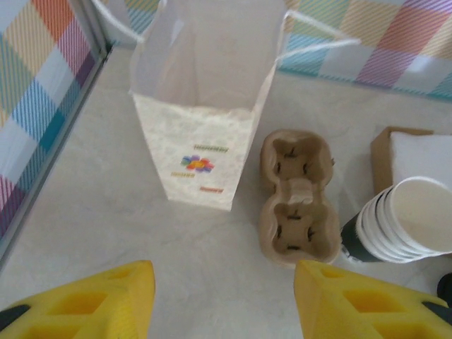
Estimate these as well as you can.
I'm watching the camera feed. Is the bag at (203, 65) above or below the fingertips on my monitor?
above
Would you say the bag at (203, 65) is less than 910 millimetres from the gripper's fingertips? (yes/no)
yes
